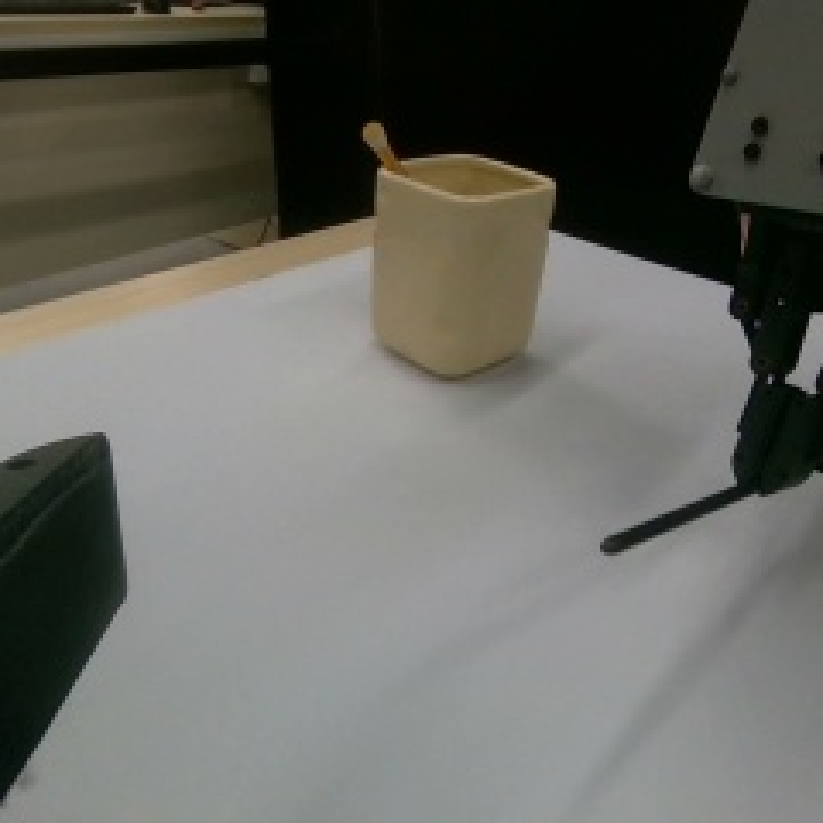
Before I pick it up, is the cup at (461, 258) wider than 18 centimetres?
no
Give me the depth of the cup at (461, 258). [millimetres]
approx. 398 millimetres
